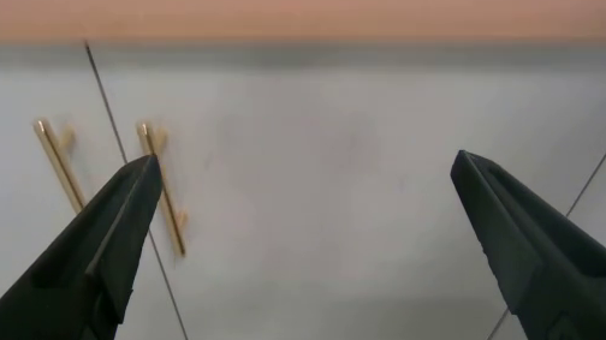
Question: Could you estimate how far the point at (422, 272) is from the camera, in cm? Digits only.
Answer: 43.1

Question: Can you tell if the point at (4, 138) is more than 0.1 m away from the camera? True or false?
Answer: true

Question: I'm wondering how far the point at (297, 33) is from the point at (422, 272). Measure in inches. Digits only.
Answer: 12.0

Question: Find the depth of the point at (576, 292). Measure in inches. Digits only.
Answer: 3.0

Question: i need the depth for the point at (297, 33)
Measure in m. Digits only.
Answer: 0.238

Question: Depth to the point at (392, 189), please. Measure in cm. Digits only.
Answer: 34.0

